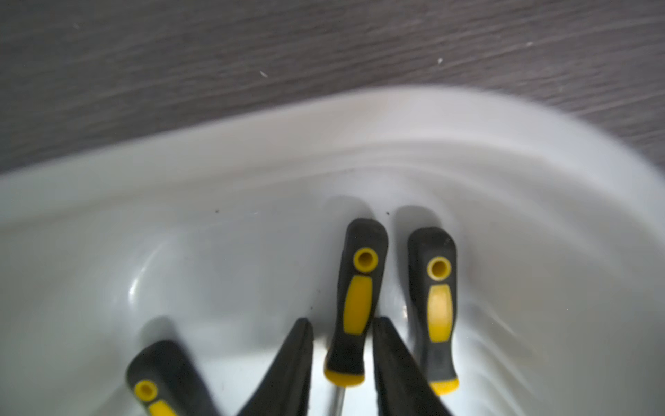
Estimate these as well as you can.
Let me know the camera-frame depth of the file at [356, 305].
0.082 metres
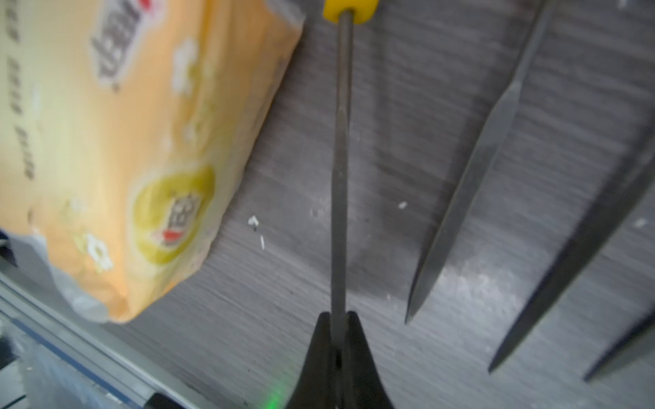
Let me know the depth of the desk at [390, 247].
0.089 metres
